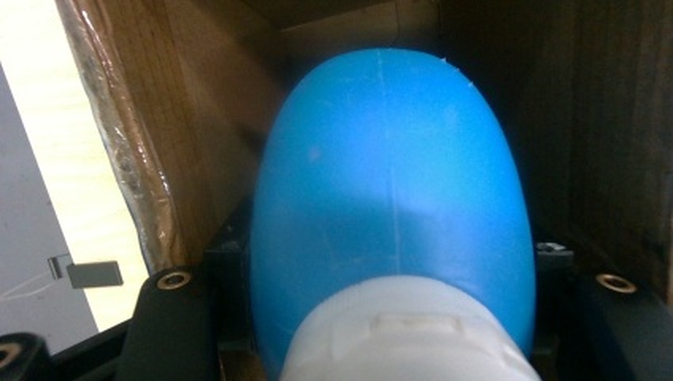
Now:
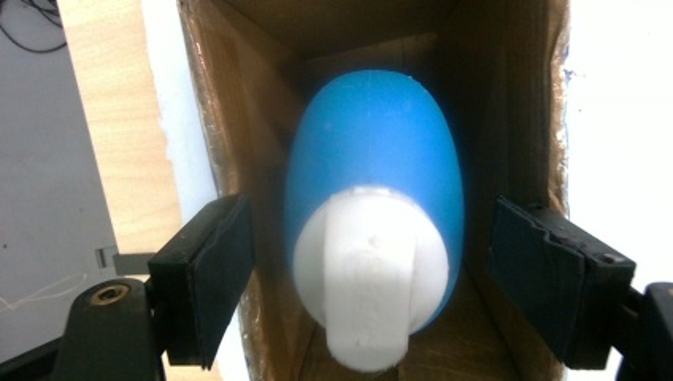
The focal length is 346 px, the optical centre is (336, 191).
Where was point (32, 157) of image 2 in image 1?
out of view
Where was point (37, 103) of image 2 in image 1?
out of view
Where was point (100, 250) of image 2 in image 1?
[54, 258]
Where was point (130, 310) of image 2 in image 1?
on the gripper
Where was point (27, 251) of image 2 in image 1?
out of view
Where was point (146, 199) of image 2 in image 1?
[100, 201]
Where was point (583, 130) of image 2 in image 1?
hidden
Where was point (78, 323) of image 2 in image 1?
on the gripper
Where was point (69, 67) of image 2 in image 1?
hidden
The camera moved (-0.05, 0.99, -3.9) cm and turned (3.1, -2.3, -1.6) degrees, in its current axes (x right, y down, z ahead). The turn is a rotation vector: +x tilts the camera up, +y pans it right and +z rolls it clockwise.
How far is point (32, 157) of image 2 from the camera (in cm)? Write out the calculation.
In image 1: out of view, so can't triangulate
Estimated depth ≈ 108.4 cm
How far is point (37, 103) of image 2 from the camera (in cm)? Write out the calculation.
In image 1: out of view, so can't triangulate
Estimated depth ≈ 104.8 cm
